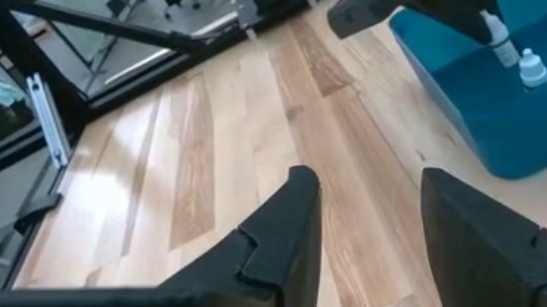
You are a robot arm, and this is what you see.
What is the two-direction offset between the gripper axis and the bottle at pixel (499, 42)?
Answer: 12 cm to the right; 3 cm down.
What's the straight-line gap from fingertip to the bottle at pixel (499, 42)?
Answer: About 28 cm.
